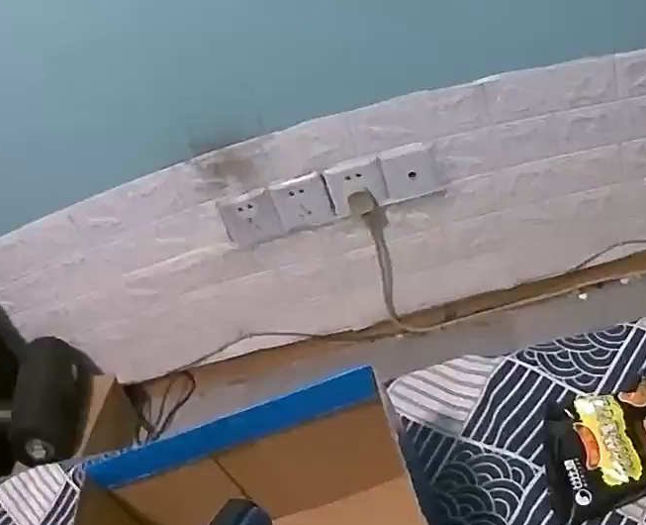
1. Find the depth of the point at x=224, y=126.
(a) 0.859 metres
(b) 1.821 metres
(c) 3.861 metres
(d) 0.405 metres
(a) 0.859 metres
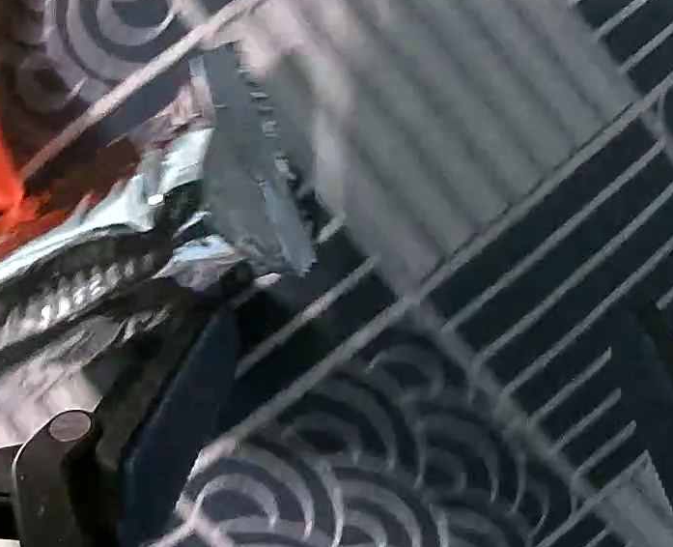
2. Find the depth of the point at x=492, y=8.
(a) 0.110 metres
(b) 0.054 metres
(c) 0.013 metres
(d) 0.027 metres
(a) 0.110 metres
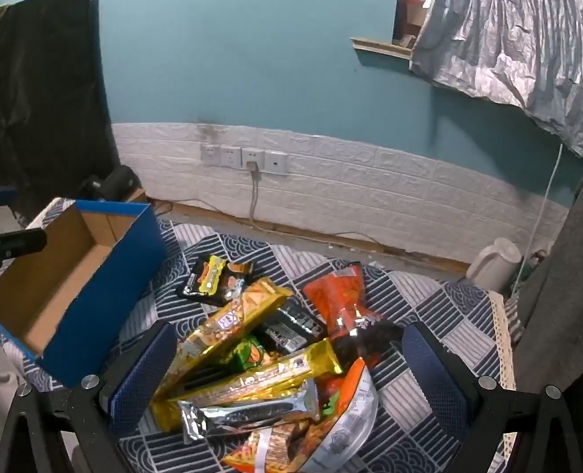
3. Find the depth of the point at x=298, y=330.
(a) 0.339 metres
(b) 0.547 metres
(a) 0.339 metres
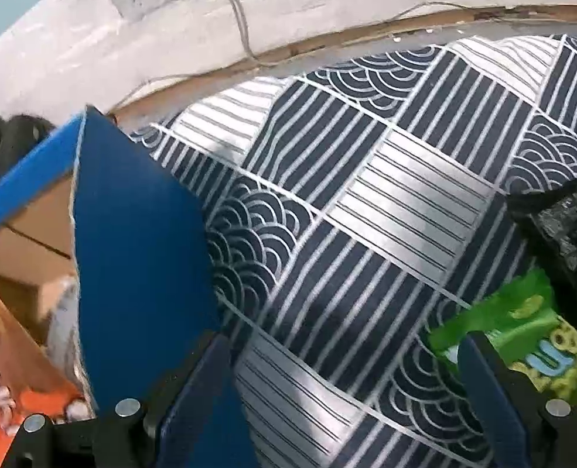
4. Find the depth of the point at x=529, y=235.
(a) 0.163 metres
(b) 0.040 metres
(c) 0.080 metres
(a) 0.163 metres
